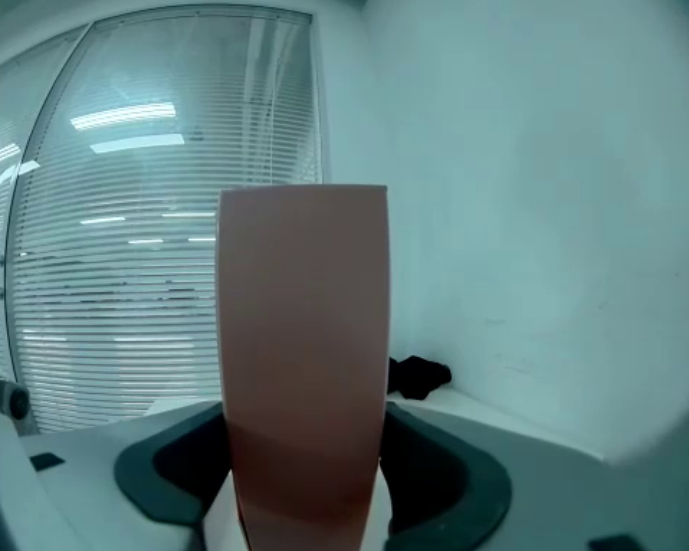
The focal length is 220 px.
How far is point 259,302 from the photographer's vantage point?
0.061 meters

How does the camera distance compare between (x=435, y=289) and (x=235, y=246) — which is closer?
(x=235, y=246)

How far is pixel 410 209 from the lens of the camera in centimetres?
72.7

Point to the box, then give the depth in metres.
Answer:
(304, 360), 0.064 metres

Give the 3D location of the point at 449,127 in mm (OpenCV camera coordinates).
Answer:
(306, -417, 548)

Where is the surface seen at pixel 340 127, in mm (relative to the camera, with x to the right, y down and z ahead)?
(0, -501, 676)

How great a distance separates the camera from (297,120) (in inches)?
26.14

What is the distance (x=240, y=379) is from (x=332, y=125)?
2.645 feet

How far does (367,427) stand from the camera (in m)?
0.070

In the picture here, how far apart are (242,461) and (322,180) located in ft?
2.257

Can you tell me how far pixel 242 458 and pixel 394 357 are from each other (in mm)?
702

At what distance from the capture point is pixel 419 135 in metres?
0.655

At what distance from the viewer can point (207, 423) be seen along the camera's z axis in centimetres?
5.3

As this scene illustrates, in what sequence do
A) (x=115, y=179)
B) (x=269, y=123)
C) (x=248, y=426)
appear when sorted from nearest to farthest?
1. (x=248, y=426)
2. (x=115, y=179)
3. (x=269, y=123)

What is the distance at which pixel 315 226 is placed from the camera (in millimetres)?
66

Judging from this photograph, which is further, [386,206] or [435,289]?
[435,289]

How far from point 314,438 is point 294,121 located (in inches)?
33.39

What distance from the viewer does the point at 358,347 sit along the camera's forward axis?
0.223ft
